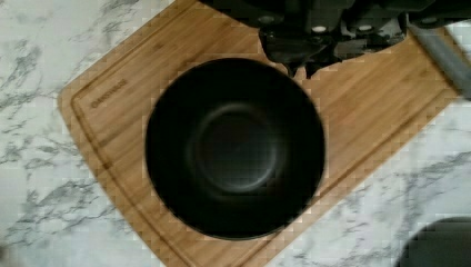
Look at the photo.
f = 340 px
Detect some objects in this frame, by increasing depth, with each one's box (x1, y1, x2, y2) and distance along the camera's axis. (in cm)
- dark gray round object: [397, 217, 471, 267], 34.6 cm
- black bowl: [146, 59, 325, 240], 37.5 cm
- gray handle: [409, 26, 471, 100], 37.7 cm
- wooden cutting board: [59, 0, 457, 267], 38.5 cm

